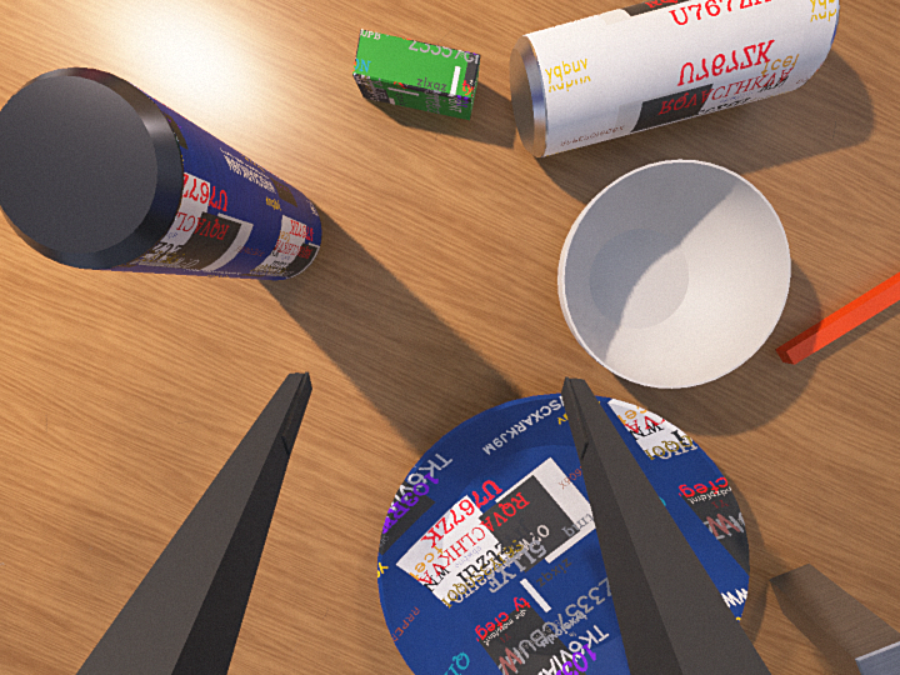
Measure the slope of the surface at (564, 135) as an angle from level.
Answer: 63 degrees.
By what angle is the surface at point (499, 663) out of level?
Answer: 30 degrees.
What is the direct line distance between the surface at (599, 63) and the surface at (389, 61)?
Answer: 9.7 cm.
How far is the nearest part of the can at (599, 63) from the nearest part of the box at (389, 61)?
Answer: 1.4 cm.
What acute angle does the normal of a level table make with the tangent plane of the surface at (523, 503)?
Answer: 90 degrees.
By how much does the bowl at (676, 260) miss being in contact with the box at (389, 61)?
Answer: 7.6 cm.
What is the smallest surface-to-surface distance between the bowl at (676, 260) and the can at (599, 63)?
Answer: 2.1 cm.
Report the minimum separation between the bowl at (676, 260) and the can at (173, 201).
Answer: 12.4 cm.
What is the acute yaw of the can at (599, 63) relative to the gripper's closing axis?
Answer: 16 degrees.
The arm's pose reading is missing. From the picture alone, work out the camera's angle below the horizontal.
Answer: 84 degrees.
